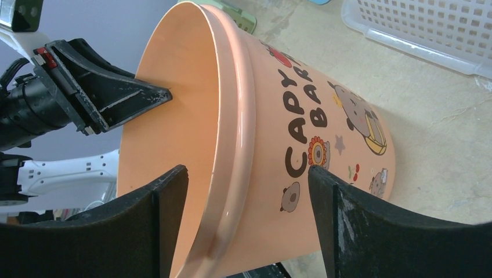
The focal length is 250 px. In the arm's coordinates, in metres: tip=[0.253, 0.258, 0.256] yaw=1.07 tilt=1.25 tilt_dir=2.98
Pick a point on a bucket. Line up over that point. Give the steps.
Bucket: pixel (260, 119)
Going straight down, the gripper lands at: (383, 183)
Gap right in the image ~ 0.020 m (measured in the arm's xy plane; from this camera angle, the point appears left of the landing spot)
Gap up in the image ~ 0.024 m
Image right, in the arm's axes = (cos(yaw), sin(yaw)) = (cos(1.07), sin(1.07)) = (0.480, 0.877)
Image up, in the arm's axes = (-sin(yaw), cos(yaw)) = (-0.877, 0.480)
Move = gap right * image right + gap up * image up = 0.020 * (0.480, 0.877) + 0.024 * (-0.877, 0.480) = (-0.011, 0.029) m
Goal = tip + move = (0.253, 0.258) + (-0.011, 0.029) = (0.242, 0.287) m
Distance to move = sqrt((-0.011)**2 + 0.029**2) = 0.031 m
Lined up before the move (within 0.02 m)? 0.031 >= 0.02, so no
